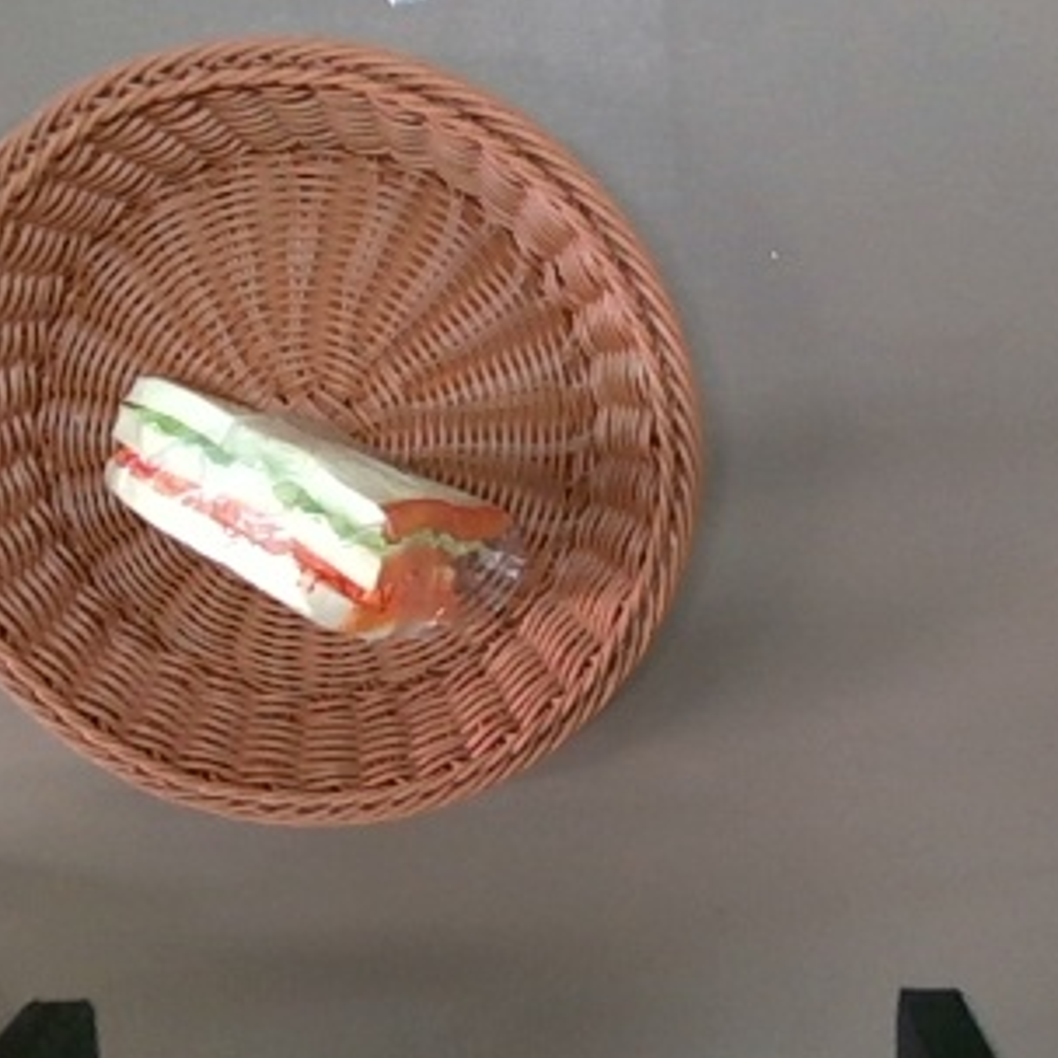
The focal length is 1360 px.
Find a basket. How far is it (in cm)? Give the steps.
Location: (312, 228)
Edge pixels: (296, 43), (296, 822)
Size in the image = 822 − 43 = 779 px
True size ≈ 28.9 cm
Distance = focal length × true size / size in the image = 1360 × 28.9 / 779 = 50.5 cm
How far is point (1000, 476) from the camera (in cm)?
55.6
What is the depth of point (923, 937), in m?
0.607
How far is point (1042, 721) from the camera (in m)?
0.583
